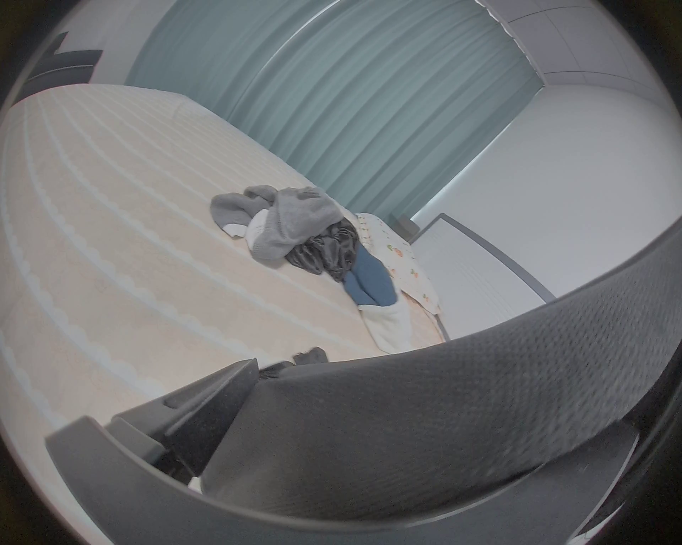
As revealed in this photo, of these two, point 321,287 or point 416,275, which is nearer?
point 321,287

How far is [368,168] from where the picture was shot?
1.32 metres

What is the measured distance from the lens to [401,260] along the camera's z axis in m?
0.72

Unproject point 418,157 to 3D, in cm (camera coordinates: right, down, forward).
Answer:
(62.9, -92.6, 126.4)

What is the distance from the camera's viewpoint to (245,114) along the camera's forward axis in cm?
102.7

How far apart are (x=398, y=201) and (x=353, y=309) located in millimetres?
1398

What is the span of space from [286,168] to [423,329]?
1.04 metres

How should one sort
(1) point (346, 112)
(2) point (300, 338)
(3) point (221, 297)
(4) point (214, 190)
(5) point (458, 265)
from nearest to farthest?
(3) point (221, 297) → (2) point (300, 338) → (4) point (214, 190) → (5) point (458, 265) → (1) point (346, 112)

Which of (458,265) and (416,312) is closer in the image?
(416,312)

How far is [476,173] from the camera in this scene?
1.12 m

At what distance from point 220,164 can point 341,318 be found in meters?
0.53

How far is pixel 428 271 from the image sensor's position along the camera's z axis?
1004mm

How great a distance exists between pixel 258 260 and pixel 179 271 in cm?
13.0

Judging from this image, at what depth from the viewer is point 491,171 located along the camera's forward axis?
3.232 ft

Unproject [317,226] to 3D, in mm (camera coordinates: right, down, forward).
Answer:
(-46, -93, 371)

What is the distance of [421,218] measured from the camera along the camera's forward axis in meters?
1.43

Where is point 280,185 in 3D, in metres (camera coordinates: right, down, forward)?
(-0.221, -0.324, 0.632)

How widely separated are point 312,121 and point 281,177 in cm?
80.0

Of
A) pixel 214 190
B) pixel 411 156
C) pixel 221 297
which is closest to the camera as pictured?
pixel 221 297

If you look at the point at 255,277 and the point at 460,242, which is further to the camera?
the point at 460,242

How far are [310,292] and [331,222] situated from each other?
0.17 metres

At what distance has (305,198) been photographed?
364 mm

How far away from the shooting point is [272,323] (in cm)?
23.5
